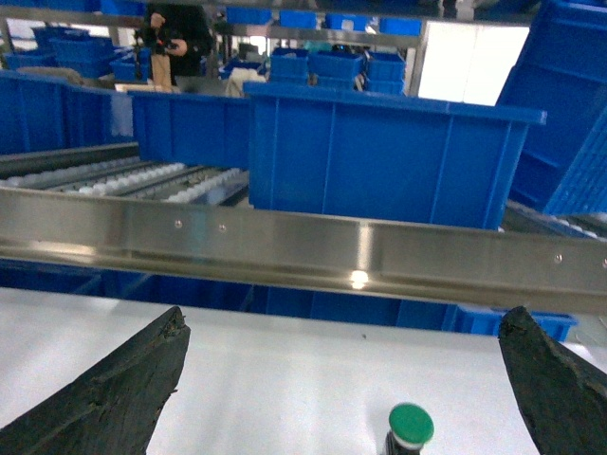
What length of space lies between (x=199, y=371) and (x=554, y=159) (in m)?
0.60

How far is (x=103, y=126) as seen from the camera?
1.06 meters

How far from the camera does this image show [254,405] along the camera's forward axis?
1.362ft

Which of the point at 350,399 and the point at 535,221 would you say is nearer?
the point at 350,399

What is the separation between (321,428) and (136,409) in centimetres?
35.9

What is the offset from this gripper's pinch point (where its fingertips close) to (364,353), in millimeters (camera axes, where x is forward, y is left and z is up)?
(393, -63, -134)

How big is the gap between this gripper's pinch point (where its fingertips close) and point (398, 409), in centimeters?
27.3

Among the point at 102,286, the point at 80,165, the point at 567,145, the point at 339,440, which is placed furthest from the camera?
the point at 102,286

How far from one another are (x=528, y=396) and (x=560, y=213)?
2.135ft

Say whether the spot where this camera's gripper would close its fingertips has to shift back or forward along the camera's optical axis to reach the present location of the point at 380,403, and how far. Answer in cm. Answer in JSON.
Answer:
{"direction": "forward", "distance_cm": 32.4}

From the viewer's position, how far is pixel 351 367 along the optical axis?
47.1 cm

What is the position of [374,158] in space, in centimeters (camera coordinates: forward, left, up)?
(45.1, -7.7, 8.9)

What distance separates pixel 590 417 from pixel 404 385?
411 millimetres

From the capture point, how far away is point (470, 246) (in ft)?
1.51

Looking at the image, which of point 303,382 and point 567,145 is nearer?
point 303,382

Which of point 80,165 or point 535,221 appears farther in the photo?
point 80,165

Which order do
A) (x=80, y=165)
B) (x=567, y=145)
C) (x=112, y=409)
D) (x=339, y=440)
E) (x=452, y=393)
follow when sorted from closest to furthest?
(x=112, y=409) → (x=339, y=440) → (x=452, y=393) → (x=567, y=145) → (x=80, y=165)

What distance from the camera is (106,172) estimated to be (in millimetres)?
854

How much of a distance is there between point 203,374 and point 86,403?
1.356 ft

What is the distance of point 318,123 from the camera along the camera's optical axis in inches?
17.36

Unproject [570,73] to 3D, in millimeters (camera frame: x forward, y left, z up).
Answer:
(535, -370, 227)

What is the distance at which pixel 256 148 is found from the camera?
458 millimetres

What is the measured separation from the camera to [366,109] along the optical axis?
432mm

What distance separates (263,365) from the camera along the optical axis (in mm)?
466

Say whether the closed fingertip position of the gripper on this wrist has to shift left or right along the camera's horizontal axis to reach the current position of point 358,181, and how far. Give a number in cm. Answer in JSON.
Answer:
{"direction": "right", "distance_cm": 5.0}

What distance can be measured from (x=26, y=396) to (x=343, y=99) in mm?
476

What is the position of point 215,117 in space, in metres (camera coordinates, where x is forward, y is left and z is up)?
(0.909, 0.225, 0.279)
